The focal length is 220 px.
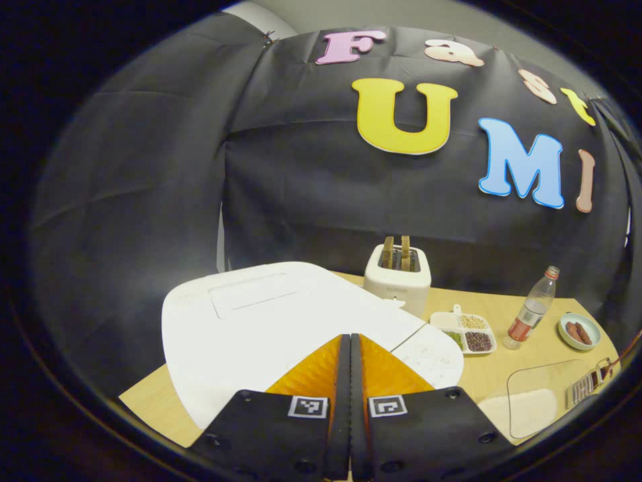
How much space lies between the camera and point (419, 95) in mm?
496

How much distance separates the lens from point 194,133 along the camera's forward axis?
61.9cm

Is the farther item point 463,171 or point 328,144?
point 328,144

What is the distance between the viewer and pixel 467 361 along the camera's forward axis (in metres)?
0.305

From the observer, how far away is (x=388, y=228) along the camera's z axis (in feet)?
2.149

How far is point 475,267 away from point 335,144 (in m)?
0.670

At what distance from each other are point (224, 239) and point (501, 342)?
3.595ft

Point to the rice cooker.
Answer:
(269, 320)

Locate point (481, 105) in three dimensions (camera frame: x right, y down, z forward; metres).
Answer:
(0.514, -0.533, 0.417)

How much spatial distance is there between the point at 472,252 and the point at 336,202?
1.621 feet

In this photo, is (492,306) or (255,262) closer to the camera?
(492,306)

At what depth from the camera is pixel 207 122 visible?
647 millimetres

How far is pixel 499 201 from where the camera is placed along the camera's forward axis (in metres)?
0.488

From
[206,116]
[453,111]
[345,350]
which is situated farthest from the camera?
[206,116]

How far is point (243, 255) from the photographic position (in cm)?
90.1

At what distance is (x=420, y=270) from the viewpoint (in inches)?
16.33

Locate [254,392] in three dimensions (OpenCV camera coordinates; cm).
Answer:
(-3.2, 7.3, 6.6)

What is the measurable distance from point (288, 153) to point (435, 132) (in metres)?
0.494
